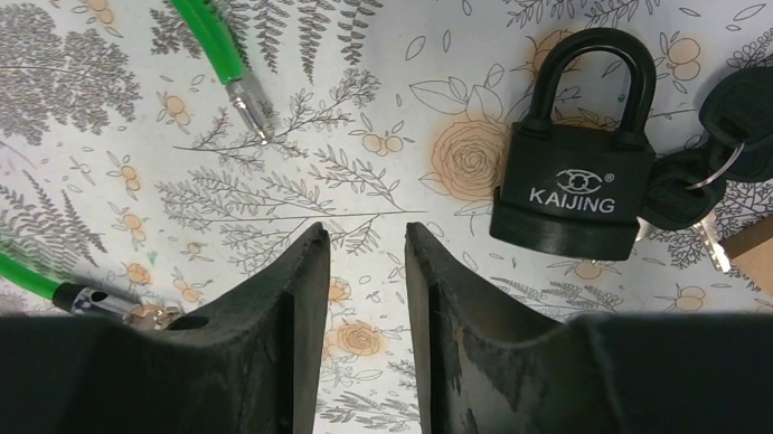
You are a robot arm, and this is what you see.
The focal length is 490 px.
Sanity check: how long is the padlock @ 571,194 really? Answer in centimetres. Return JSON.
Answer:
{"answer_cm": 8.7}
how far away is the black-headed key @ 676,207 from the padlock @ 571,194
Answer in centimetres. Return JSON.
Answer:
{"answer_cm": 4.6}
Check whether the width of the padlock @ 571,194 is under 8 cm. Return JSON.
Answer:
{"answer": true}
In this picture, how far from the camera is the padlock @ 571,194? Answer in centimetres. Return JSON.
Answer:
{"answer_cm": 18.6}
